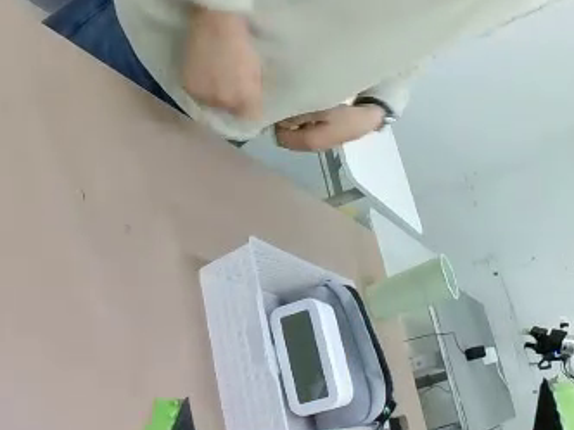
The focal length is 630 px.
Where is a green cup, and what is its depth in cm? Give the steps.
Position in the image: (424, 285)
Edges: (404, 271), (417, 310)
Size in the image = sqrt((417 - 404)^2 + (310 - 271)^2) = 41 px
True size ≈ 7.5 cm
Depth = focal length * true size / size in the image = 630 * 7.5 / 41 = 115.2 cm
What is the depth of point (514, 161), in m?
4.032
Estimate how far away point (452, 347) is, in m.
2.230
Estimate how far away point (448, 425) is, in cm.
224.8
